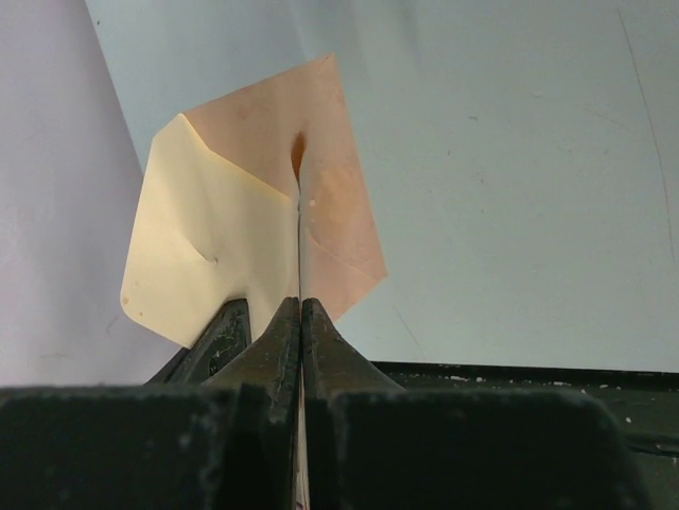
### Which sits closer to the camera, the surface at (406, 311) or the surface at (111, 183), in this frame?
The surface at (406, 311)

### Which sits closer to the camera, the surface at (485, 151) or the surface at (63, 267), in this frame?
The surface at (485, 151)

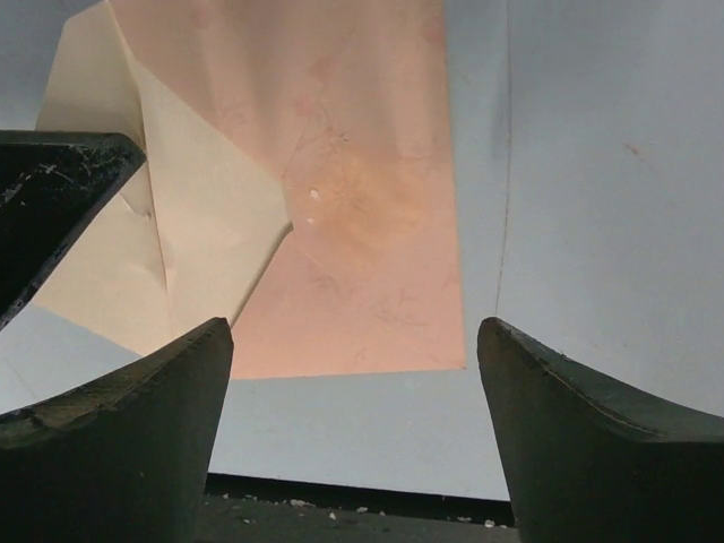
### Which sits closer to the camera, the surface at (173, 390) or the surface at (62, 445), in this frame?
The surface at (62, 445)

### Which sits closer to the camera, the surface at (157, 241) or the surface at (188, 363), in this frame?
The surface at (188, 363)

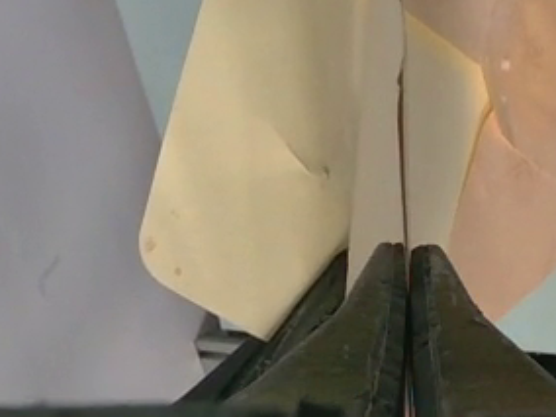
### Which sits closer to the camera, the surface at (394, 261) or the surface at (114, 231), in this frame?
The surface at (394, 261)

### Which sits closer to the camera, the surface at (269, 292) or the surface at (165, 24), in this frame?
The surface at (269, 292)

